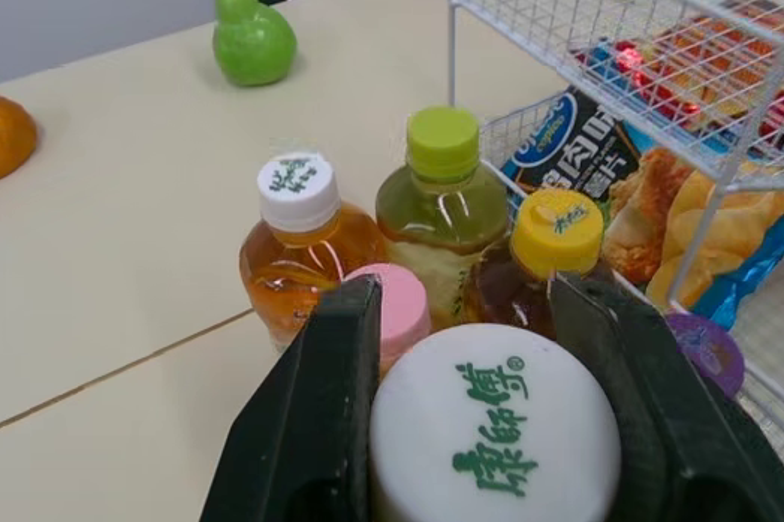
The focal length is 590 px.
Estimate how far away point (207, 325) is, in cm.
36.3
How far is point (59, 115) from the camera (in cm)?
52.6
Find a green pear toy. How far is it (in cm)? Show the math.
Position in the image: (255, 42)
Edges: (252, 86), (257, 0)
Apparent size = sqrt((257 - 252)^2 + (86 - 0)^2) = 86 px
Actual size: about 7.5 cm
Distance = focal length * actual size / apparent size = 590 * 7.5 / 86 = 51.5 cm
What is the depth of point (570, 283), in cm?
9.2
